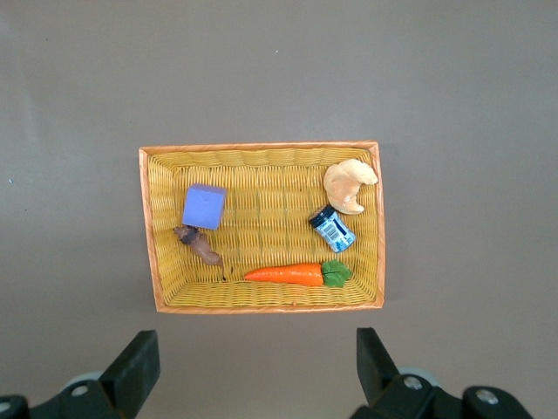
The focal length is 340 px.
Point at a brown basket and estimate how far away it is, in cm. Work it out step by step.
Pixel: (272, 181)
Opposite edges: (147, 231), (384, 224)
Size in pixels = sqrt((384 - 147)^2 + (231 - 224)^2) = 237 px
Real size: about 39.7 cm
Depth = focal length * real size / size in pixels = 340 * 39.7 / 237 = 57.0 cm
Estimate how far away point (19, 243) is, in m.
0.632
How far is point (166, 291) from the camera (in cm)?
58.6
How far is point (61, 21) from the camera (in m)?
0.593
